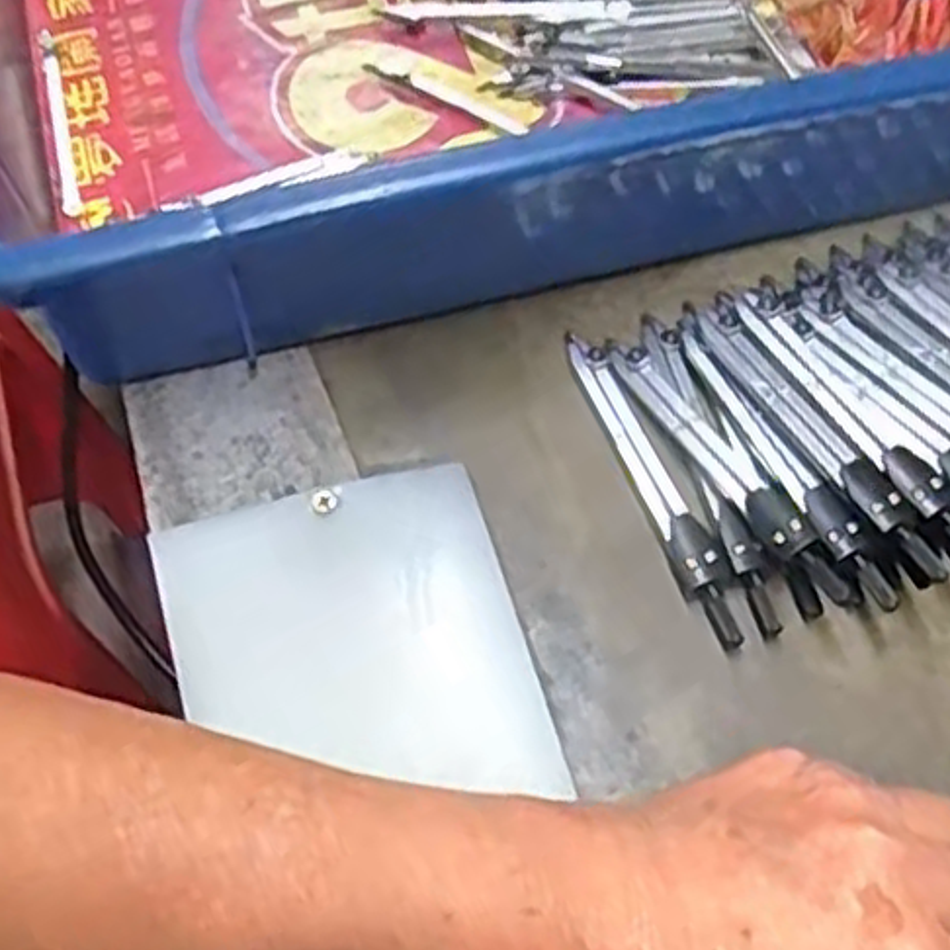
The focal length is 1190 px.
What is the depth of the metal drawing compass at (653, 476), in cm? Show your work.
Edge pixels: (587, 343), (739, 649)
True size ≈ 10.3 cm
Size in pixels = √((739 - 587)² + (649 - 343)²) = 342 px
Depth = focal length · true size / size in pixels = 1190 · 10.3 / 342 = 35.8 cm
